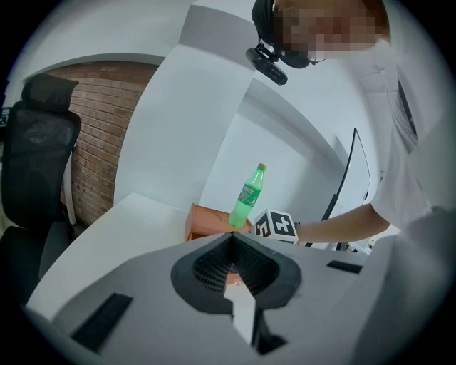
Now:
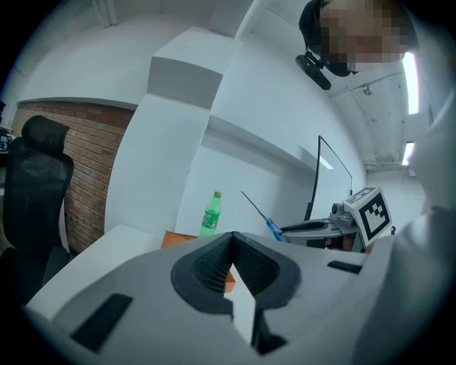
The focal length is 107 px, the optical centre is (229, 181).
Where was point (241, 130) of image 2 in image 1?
[282, 101]
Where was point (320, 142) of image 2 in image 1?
[354, 135]
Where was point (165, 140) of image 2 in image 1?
[199, 96]
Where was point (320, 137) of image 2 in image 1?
[355, 130]
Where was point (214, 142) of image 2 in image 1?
[248, 111]
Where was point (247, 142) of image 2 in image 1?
[283, 117]
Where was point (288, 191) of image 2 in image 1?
[312, 178]
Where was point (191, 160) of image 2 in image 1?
[228, 124]
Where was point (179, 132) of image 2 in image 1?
[216, 90]
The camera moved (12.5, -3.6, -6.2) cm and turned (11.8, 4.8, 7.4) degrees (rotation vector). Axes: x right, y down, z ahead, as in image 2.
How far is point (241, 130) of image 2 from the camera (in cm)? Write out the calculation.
Match in image 1: (282, 101)
Lens distortion: too large to triangulate
Depth by eye ≈ 65.3 cm
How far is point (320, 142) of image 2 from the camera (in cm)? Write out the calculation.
Match in image 1: (354, 135)
Lens distortion: too large to triangulate
Depth by eye ≈ 70.9 cm
